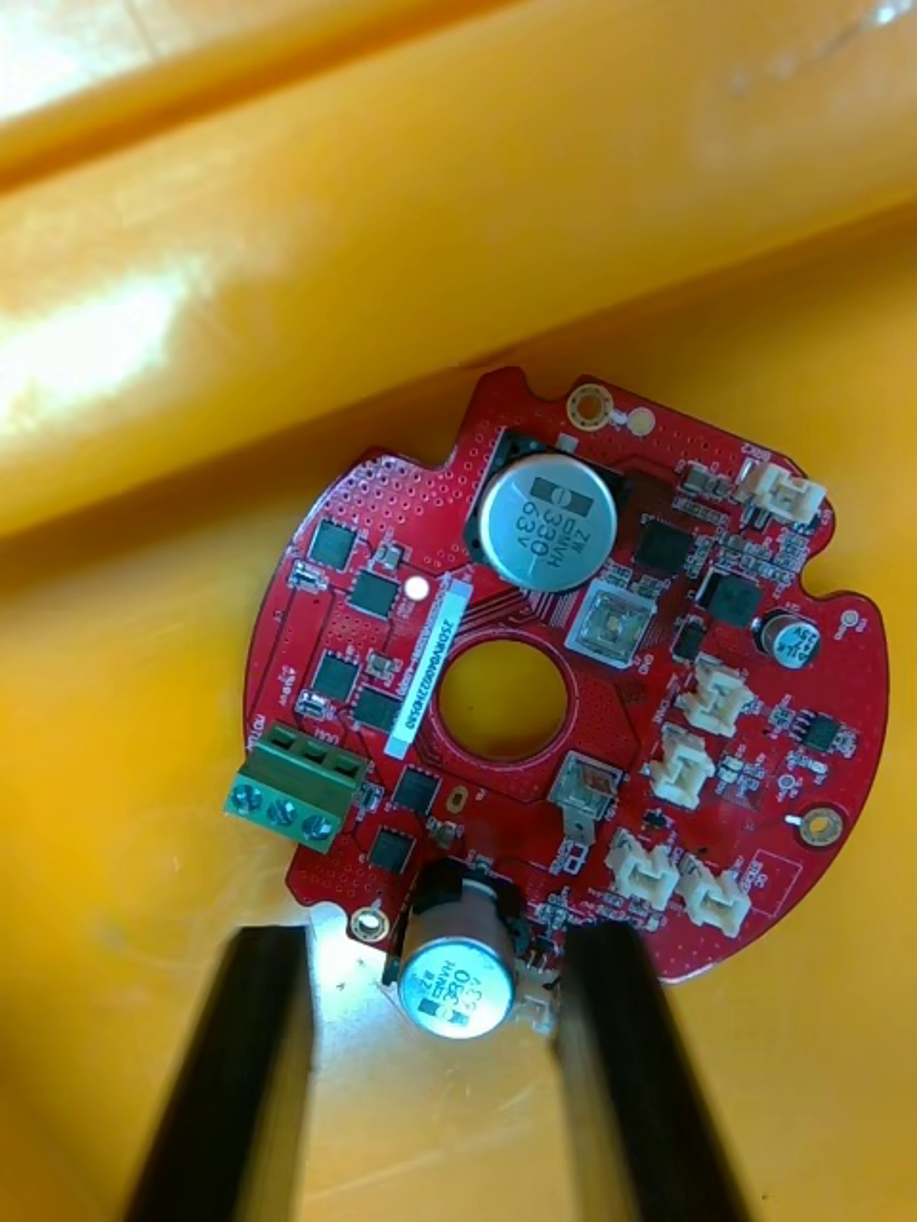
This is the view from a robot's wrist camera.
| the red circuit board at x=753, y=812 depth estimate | 10.8cm |
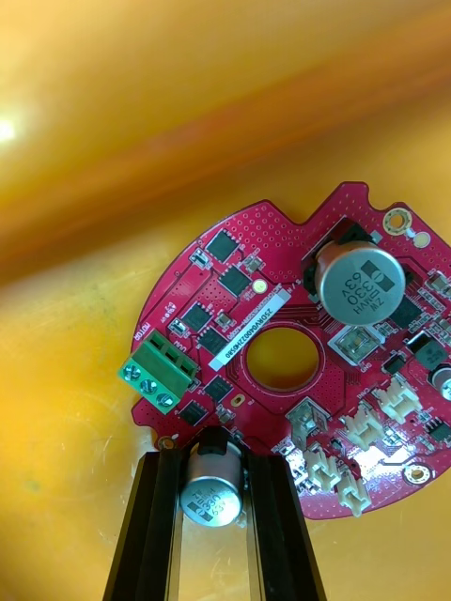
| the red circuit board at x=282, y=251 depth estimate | 9.1cm |
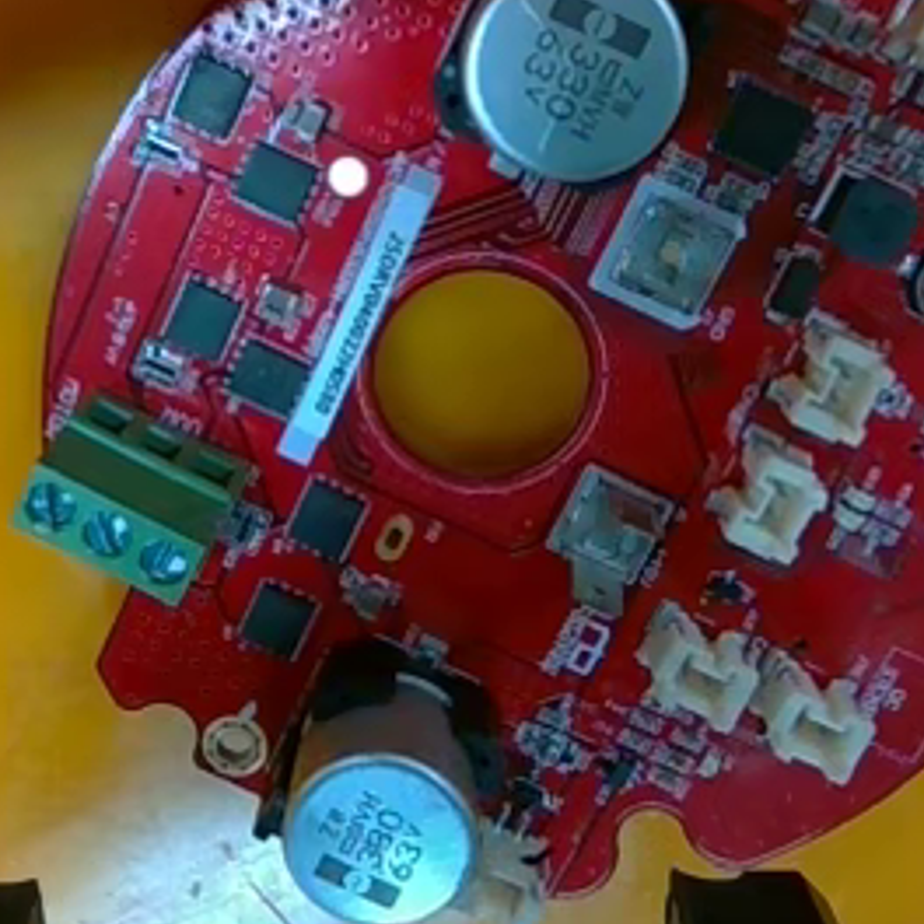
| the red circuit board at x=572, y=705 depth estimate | 12.3cm |
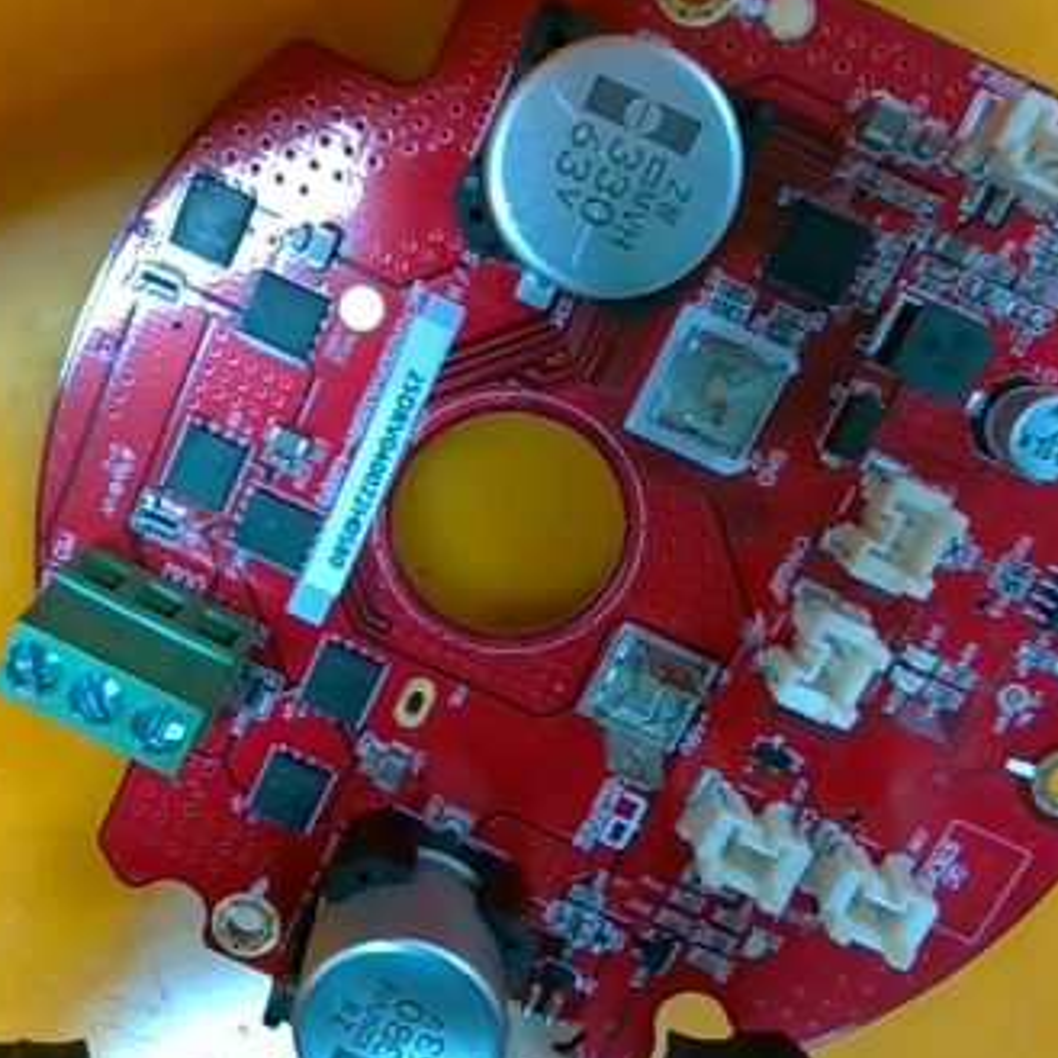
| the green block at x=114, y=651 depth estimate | 9.2cm |
